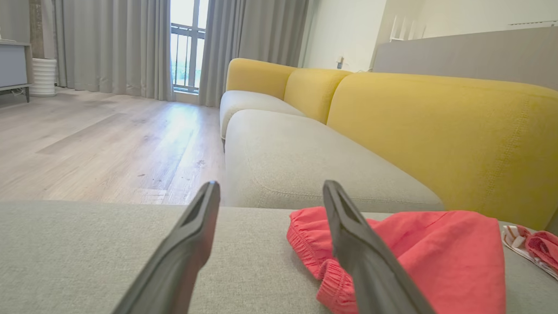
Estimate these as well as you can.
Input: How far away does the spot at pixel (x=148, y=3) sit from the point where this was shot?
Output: About 302.7 cm from the camera.
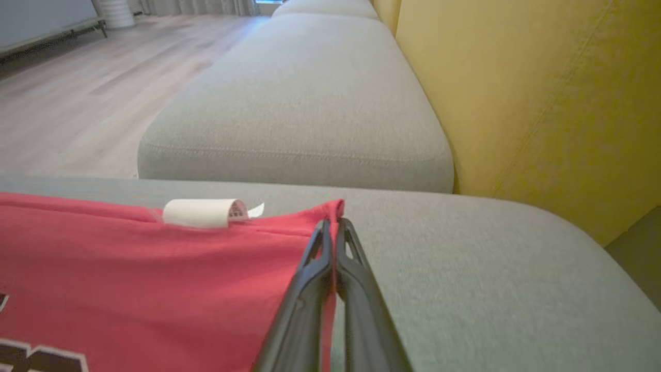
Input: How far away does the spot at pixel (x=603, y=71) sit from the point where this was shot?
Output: About 25.0 cm from the camera.
